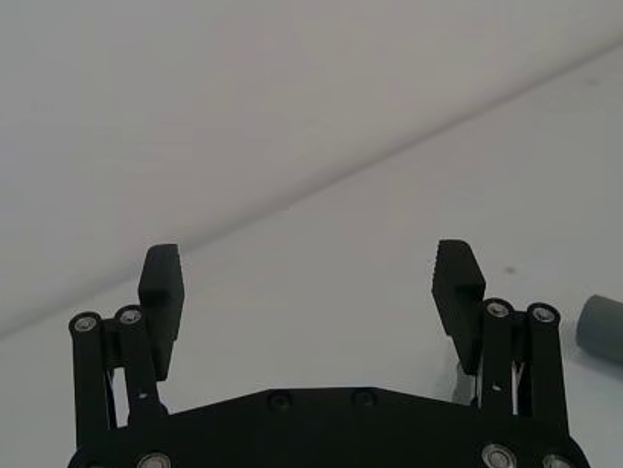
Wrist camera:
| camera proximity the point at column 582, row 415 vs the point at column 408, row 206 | The point at column 582, row 415 |
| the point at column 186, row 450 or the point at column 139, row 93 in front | The point at column 186, row 450 |
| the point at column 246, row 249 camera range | 0.37m |
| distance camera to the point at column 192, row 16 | 0.35m |
